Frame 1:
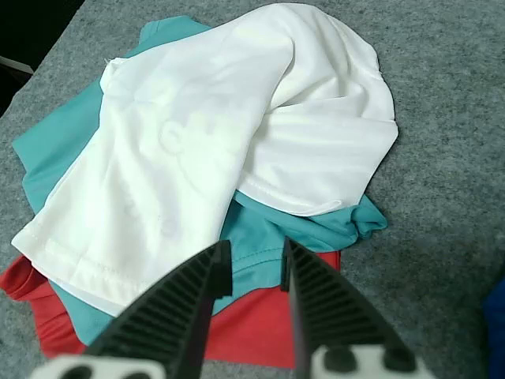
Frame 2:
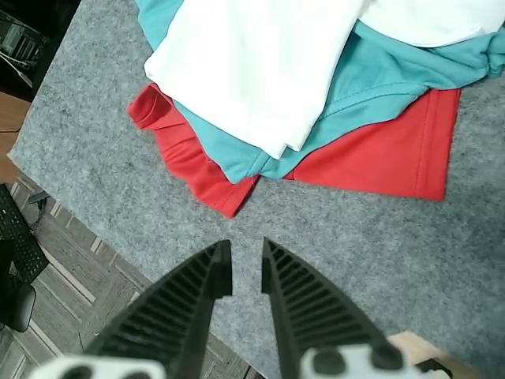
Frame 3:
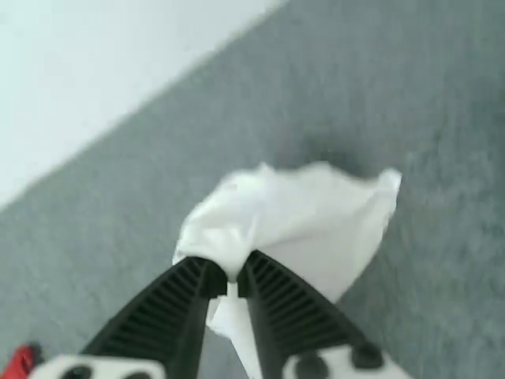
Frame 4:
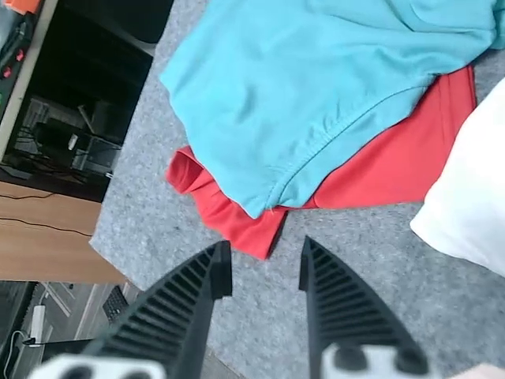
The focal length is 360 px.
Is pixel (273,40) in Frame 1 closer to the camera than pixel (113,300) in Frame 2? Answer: yes
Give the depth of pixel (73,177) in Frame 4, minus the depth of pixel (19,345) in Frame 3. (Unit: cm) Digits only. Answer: 103.9
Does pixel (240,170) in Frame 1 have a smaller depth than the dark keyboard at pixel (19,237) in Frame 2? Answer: yes
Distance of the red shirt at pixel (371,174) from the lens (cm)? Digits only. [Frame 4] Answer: 24.5
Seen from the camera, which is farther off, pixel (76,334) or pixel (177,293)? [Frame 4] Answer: pixel (76,334)
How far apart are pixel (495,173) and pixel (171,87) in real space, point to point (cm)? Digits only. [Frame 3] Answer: 38.3
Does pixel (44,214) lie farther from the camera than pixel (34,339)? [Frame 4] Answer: no
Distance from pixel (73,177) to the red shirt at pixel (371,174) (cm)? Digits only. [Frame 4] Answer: 142.3
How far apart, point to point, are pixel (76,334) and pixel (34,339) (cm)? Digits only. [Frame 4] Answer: 32.9
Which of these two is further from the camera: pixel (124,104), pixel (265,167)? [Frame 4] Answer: pixel (124,104)
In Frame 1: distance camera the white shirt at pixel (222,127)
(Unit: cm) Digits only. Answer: 25.5
